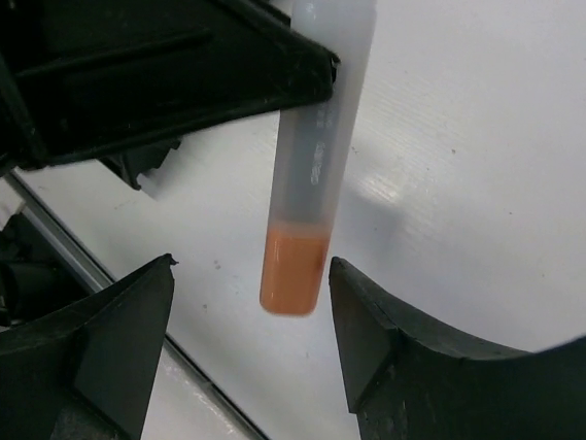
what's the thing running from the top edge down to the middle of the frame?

It's a pale, stick-like object with an orange lower end.

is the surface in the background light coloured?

Yes, it's whitish.

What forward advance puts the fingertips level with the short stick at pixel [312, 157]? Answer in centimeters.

1.3cm

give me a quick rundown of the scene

A black gripper reaching in from the upper left is by a pale stick with an orange end, over a whitish surface. Two dark gripper fingers show at the bottom of the frame, and a strip runs along the surface's edge at lower left.

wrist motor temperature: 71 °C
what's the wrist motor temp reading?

The wrist motor is reading 71 °C.

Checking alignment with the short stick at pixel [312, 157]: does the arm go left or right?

right

